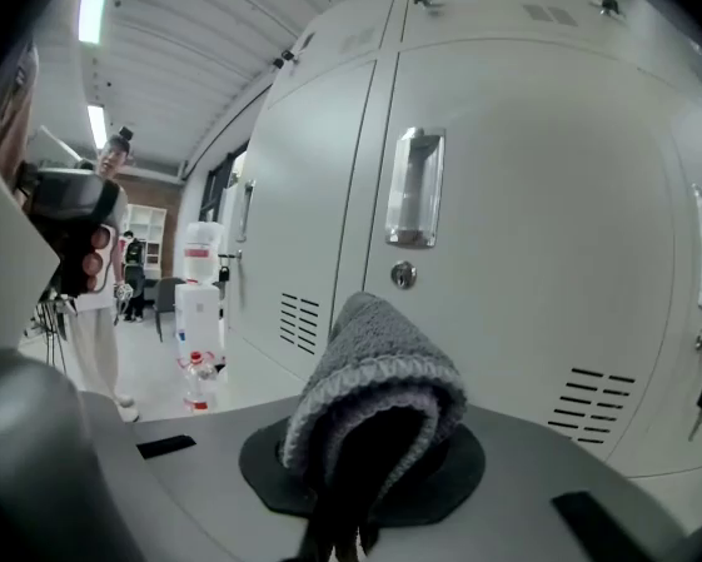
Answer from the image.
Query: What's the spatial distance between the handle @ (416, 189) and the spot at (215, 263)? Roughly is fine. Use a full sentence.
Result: The spot at (215, 263) lies at a distance from the handle @ (416, 189) of about 1634 millimetres.
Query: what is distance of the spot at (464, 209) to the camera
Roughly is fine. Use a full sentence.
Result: From the lens, the spot at (464, 209) is about 119 millimetres away.
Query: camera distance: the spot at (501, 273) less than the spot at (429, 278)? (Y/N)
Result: Y
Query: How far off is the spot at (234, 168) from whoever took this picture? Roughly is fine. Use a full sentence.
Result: In camera coordinates, the spot at (234, 168) has a depth of 2362 millimetres.
